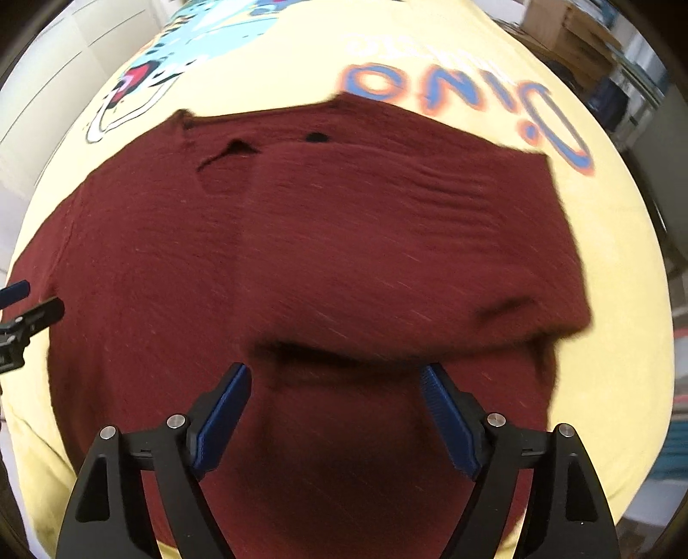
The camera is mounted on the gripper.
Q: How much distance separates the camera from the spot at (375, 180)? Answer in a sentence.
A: The estimated depth of the spot at (375, 180) from the camera is 15.8 cm.
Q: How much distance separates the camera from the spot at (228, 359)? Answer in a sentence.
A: The estimated depth of the spot at (228, 359) from the camera is 15.3 cm.
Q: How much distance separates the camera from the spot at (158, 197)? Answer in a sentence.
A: The estimated depth of the spot at (158, 197) from the camera is 18.6 cm.
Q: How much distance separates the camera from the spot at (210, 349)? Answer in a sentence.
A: The estimated depth of the spot at (210, 349) from the camera is 15.5 cm.
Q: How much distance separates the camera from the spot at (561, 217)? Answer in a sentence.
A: The estimated depth of the spot at (561, 217) from the camera is 14.6 cm.
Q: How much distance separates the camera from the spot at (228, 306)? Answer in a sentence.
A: The estimated depth of the spot at (228, 306) from the camera is 16.1 cm.
